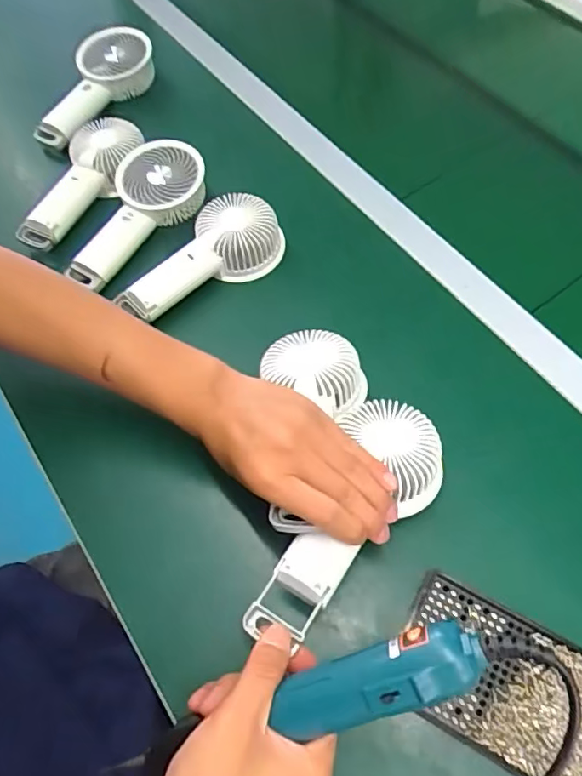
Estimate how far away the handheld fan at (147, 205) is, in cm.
54.6
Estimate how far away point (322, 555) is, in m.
0.355
